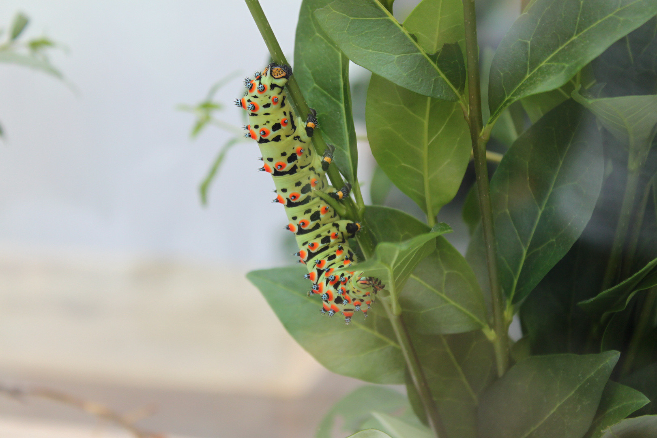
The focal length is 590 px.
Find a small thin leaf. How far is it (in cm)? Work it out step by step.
Pixel: (215, 169)
Endpoints: (201, 203), (235, 137)
Apparent size = √((235 - 201)² + (203 - 137)²) = 74 px
Physical size ≈ 2.0 cm
Distance = focal length · physical size / apparent size = 590 · 2.0 / 74 = 15.9 cm
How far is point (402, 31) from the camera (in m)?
0.085
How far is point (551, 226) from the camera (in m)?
0.093
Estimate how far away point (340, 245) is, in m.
0.117
